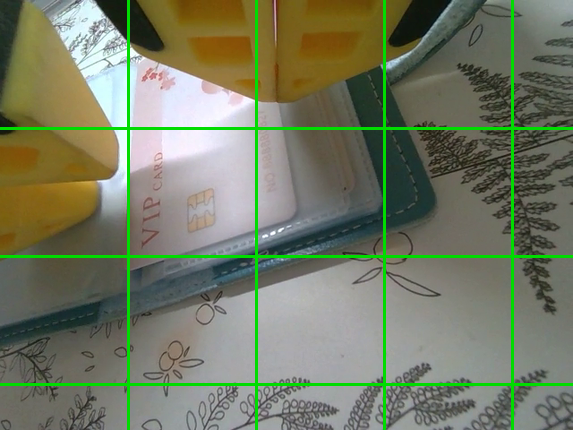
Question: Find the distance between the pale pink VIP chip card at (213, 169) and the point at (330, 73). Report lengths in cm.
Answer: 4.3

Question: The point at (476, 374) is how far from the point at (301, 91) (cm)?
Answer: 6.9

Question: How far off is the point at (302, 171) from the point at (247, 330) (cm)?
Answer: 4.2

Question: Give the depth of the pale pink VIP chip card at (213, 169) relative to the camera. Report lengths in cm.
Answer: 10.0

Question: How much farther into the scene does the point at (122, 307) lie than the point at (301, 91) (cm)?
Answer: 2.2

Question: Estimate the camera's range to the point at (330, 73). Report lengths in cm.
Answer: 7.3

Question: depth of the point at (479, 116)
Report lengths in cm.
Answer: 8.2

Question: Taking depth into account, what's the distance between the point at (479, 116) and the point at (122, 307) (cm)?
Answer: 11.0

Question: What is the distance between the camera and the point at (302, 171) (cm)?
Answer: 9.0

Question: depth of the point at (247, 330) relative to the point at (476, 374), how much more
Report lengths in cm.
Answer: 2.3

